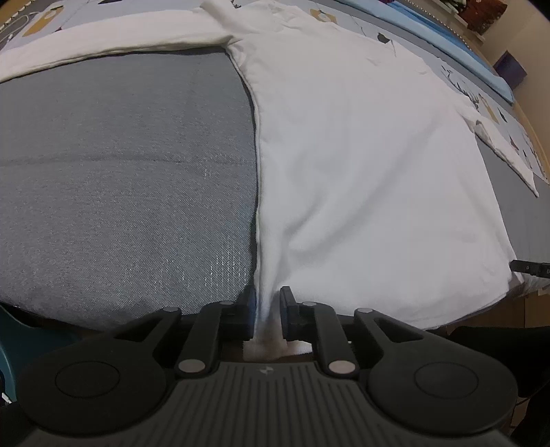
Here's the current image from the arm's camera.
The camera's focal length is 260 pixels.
please estimate depth for the spread sleeve @ (103,41)
(Unit: centimetres)
23.0 cm

What's the distance to the spot at pixel (223,420) from the camera position in centimetres?
4.2 cm

Give me the range from the camera to the spot at pixel (105,321). (Unit: centimetres)
14.1 cm

Distance, the spread sleeve @ (103,41) to the spot at pixel (262,200) in centimetres?
34.1 cm

Distance of the spot at pixel (463,227) from camera < 14 cm? Reply YES or NO.
NO

10 cm — is the spot at pixel (249,271) closer than that to the camera? Reply YES or NO.
NO

